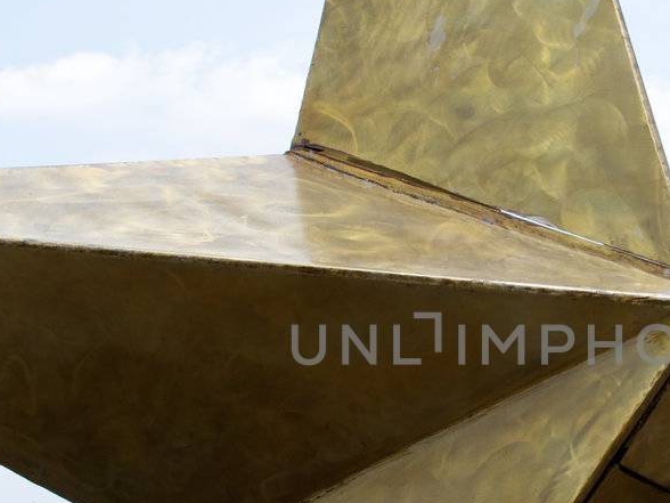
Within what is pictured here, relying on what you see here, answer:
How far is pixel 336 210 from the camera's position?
4147 millimetres

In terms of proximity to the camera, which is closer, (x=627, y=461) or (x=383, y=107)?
(x=627, y=461)

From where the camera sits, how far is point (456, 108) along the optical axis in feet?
14.0

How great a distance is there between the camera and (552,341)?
3515 mm

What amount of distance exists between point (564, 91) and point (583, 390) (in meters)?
0.92

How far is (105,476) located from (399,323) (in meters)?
1.07

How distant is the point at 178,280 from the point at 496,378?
80 cm

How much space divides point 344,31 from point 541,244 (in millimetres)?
1302

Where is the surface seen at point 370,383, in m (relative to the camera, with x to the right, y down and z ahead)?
(0.09, 0.32, 3.72)

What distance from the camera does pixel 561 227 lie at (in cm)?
382

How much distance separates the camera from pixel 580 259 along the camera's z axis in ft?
12.1

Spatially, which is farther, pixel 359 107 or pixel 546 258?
pixel 359 107

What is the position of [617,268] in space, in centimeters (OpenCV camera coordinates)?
(67, 4, 360)

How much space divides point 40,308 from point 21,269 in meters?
0.12

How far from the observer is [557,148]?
12.9 ft

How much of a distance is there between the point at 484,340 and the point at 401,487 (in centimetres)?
43

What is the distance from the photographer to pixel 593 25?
4044 millimetres

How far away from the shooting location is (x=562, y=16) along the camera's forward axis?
4115 millimetres

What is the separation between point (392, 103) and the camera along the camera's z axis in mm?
4498

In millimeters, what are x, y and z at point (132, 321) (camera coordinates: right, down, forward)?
(-490, 173, 3837)

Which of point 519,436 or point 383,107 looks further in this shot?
point 383,107
